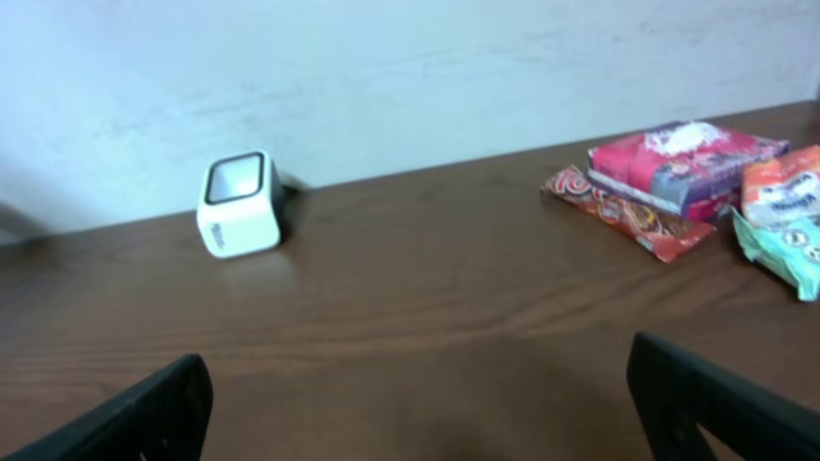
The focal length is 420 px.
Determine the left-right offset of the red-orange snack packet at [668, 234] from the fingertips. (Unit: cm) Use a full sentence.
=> Relative to the jaws, the side-to-side position of the red-orange snack packet at [668, 234] is 22.4 cm right.
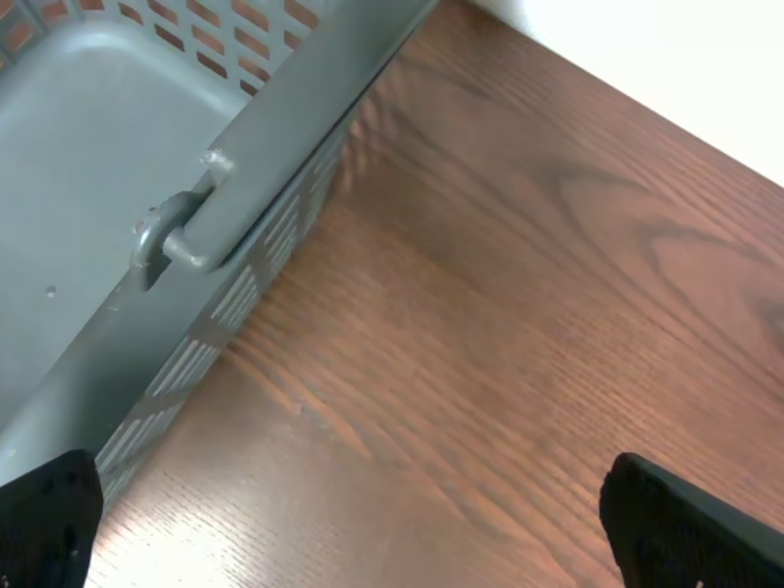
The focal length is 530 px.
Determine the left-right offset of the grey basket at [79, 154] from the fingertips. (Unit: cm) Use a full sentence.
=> Relative to the jaws, the side-to-side position of the grey basket at [79, 154] is 19.6 cm left.
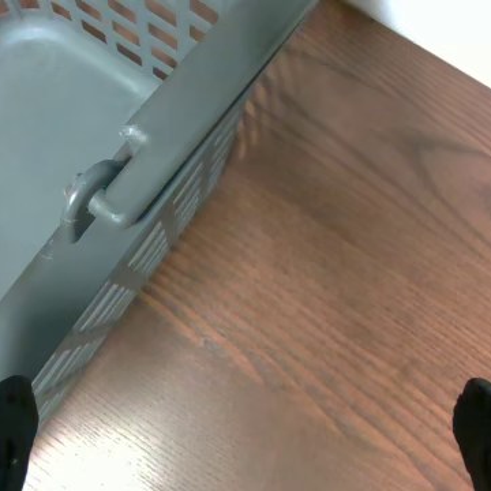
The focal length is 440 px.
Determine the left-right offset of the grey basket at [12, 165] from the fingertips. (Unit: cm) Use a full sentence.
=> Relative to the jaws, the side-to-side position of the grey basket at [12, 165] is 19.7 cm left.
